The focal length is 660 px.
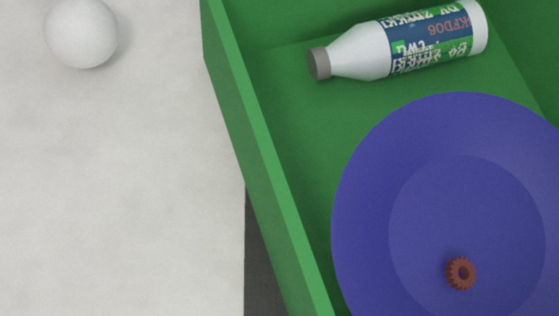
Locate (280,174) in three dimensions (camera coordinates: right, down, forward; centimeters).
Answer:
(0.1, 1.1, 44.5)

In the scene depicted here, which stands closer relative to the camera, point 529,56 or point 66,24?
point 66,24

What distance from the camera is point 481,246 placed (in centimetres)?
50.0

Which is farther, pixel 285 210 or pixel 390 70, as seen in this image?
pixel 390 70

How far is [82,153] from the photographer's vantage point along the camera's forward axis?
1.887 feet

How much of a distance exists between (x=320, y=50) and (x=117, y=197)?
0.22 m

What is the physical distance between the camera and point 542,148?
1.687 ft

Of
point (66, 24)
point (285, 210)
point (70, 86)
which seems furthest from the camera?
point (70, 86)

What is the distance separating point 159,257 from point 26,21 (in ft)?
0.90

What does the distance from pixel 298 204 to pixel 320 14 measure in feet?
0.59

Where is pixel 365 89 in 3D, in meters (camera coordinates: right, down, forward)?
(0.081, -0.065, 0.618)

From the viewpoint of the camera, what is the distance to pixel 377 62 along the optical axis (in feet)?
1.91

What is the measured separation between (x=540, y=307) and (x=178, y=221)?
29.5 cm

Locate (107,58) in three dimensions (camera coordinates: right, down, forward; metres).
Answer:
(-0.156, -0.090, 0.594)

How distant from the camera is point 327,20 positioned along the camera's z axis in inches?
24.36

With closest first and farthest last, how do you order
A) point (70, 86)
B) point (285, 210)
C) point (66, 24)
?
point (285, 210)
point (66, 24)
point (70, 86)

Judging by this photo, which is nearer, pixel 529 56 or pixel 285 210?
pixel 285 210

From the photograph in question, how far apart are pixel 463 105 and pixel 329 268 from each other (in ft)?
0.55

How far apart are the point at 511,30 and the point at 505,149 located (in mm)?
174

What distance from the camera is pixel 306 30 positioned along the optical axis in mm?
622

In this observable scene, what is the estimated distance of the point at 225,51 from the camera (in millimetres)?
486

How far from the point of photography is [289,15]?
23.30 inches

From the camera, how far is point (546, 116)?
2.017ft
